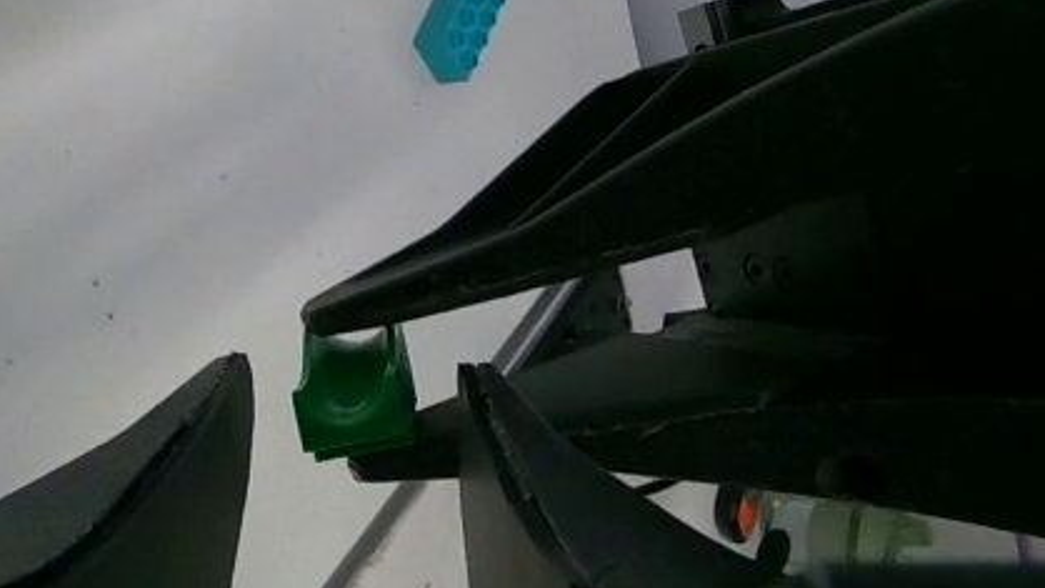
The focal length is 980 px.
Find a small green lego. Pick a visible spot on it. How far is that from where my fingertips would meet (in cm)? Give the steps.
Where the fingertips would meet: at (350, 375), depth ≈ 14.9 cm
Small green lego: at (356, 389), depth ≈ 15.0 cm
Ahead = object depth - fingertip depth = 15.0 - 14.9 = 0.1 cm
Right of the fingertips ≈ 0.1 cm
Down from the fingertips ≈ 0.2 cm
Total distance = √(ahead² + right² + down²) = √(0.1² + 0.1² + 0.2²) = 0.2 cm
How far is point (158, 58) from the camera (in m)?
0.375
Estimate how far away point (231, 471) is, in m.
0.130
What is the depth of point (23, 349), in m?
0.330
